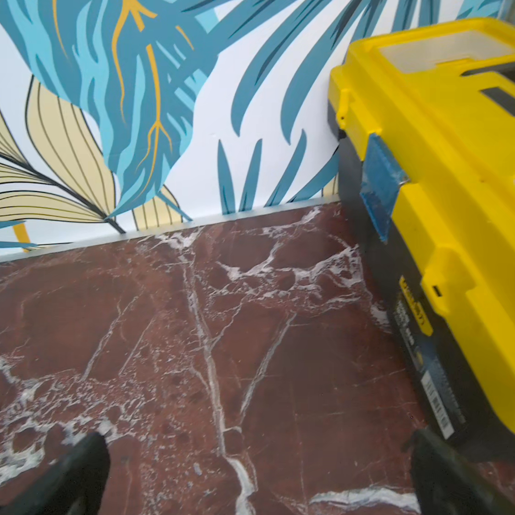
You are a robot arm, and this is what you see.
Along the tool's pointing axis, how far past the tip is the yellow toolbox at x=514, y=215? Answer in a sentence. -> Along the gripper's pointing direction, the yellow toolbox at x=514, y=215 lies ahead of the fingertips by 8.0 centimeters.
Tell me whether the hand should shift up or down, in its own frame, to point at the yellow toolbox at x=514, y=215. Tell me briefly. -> Go up.
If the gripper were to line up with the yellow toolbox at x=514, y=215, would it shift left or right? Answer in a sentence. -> The side of the gripper that the yellow toolbox at x=514, y=215 is on is the right.
